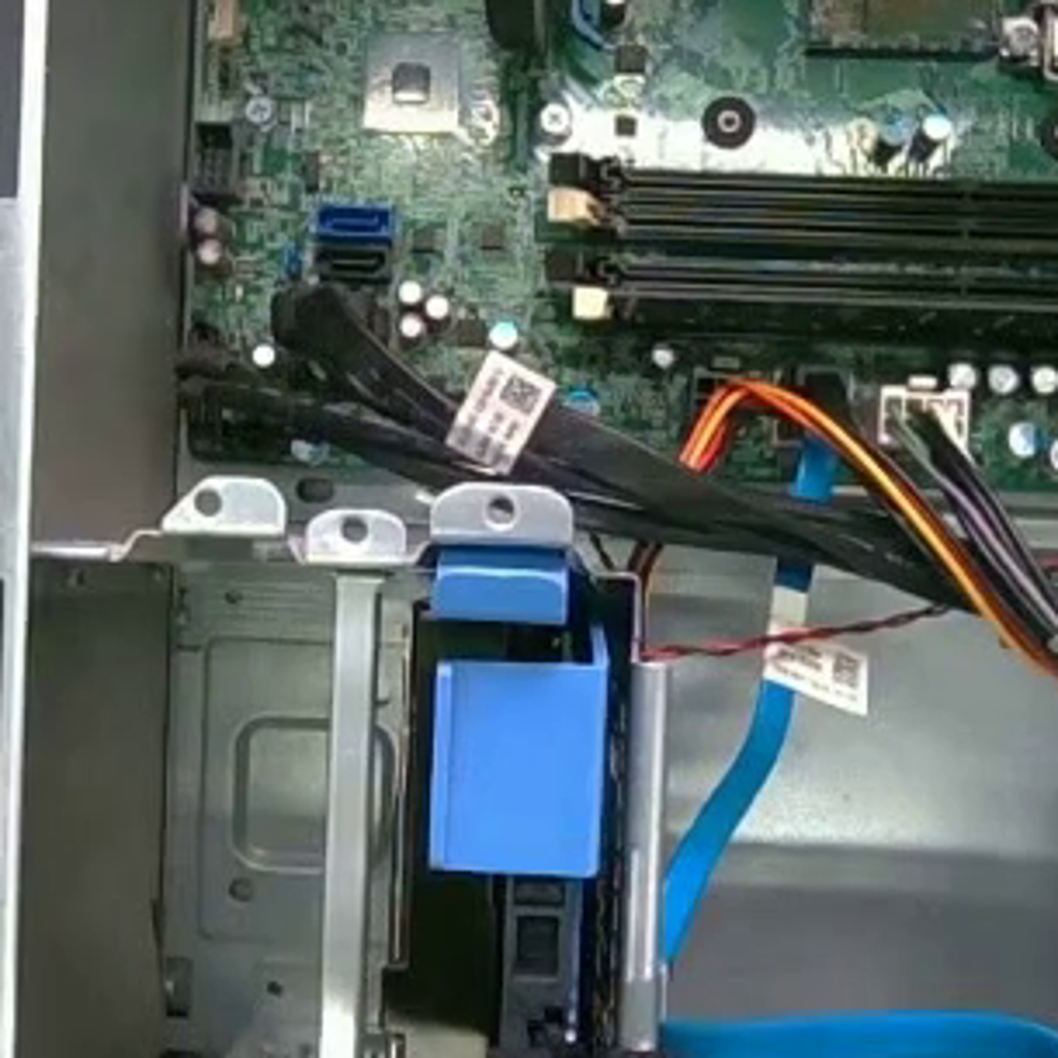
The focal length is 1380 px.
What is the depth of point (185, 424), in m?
0.310
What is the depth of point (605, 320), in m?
0.297
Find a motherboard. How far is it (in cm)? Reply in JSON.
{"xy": [633, 53], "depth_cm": 30.9}
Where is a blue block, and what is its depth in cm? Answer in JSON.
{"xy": [518, 730], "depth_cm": 17.1}
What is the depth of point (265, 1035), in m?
0.323
